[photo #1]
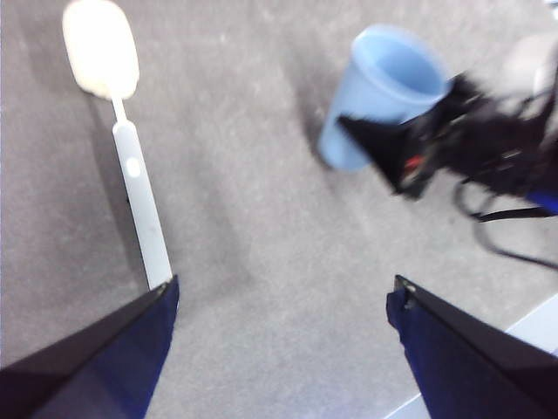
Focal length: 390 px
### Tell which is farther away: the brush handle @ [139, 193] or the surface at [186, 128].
the surface at [186, 128]

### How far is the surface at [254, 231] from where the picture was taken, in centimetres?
36.9 cm

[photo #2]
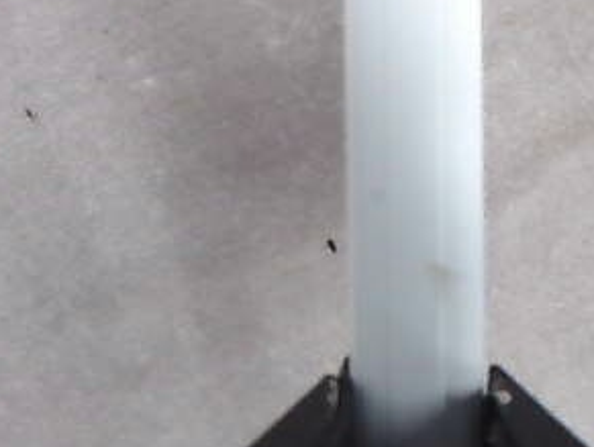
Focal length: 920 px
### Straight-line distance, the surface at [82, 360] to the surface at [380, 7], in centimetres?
25.5 cm

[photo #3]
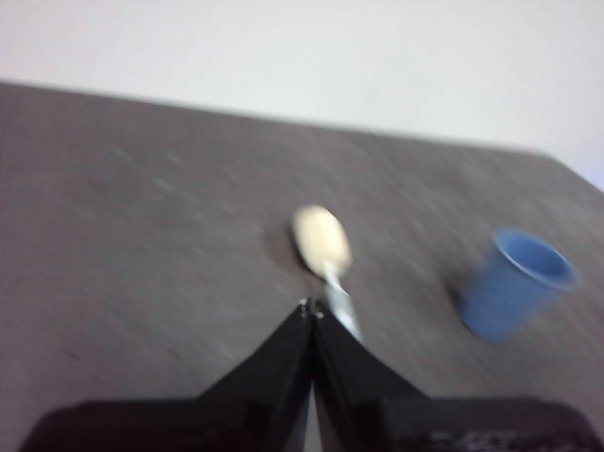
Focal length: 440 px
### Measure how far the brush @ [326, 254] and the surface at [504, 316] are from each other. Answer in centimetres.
19.9 cm

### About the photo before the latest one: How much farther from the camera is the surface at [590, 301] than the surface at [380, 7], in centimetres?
22.0 cm

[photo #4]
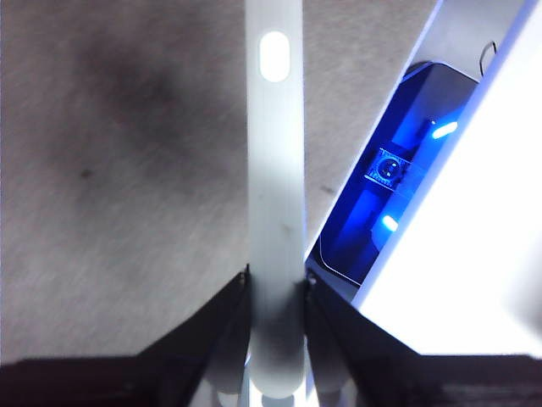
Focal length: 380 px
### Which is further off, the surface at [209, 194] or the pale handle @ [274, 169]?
the surface at [209, 194]

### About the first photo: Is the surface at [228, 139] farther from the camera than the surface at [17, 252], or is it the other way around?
the surface at [228, 139]

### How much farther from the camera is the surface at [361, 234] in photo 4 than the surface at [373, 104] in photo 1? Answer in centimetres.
59.2 cm

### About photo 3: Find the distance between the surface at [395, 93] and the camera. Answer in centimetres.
86.2 cm

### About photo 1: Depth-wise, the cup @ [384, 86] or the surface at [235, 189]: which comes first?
the cup @ [384, 86]

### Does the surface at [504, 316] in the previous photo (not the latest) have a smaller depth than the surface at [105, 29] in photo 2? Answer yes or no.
no

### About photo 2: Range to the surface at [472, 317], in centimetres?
11.4 cm

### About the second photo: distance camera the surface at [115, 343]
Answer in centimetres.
34.1 cm

